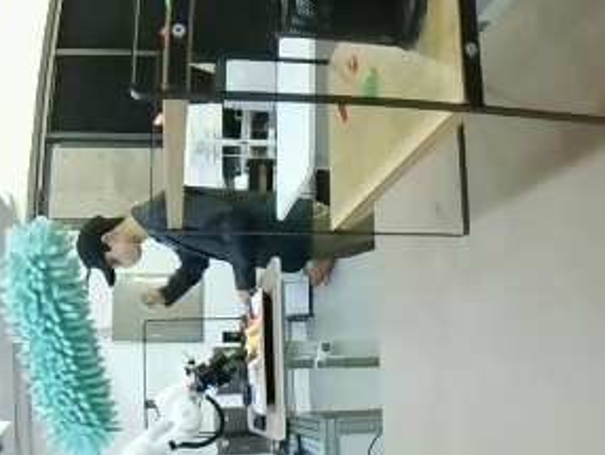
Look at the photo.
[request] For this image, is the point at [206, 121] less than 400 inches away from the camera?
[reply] Yes.
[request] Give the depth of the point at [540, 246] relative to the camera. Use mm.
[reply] Estimated at 689 millimetres.
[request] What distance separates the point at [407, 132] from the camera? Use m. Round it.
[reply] Maybe 0.57 metres.
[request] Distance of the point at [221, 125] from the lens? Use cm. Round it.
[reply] 524 centimetres from the camera.
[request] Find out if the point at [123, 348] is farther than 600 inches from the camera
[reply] No.
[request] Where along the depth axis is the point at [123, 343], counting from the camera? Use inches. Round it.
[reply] The camera is 228 inches from the point at [123, 343].
